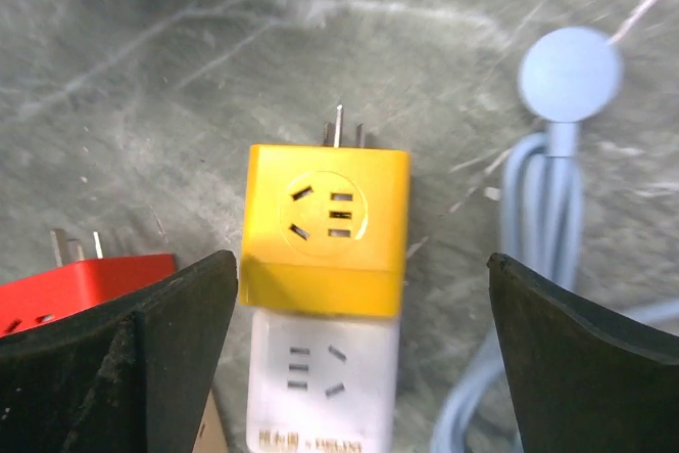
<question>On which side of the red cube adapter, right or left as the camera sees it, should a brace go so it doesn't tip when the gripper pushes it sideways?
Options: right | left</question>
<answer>left</answer>
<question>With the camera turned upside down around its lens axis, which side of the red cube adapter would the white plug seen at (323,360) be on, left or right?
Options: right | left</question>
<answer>left</answer>
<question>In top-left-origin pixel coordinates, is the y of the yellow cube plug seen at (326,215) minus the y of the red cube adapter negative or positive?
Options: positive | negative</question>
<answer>negative</answer>
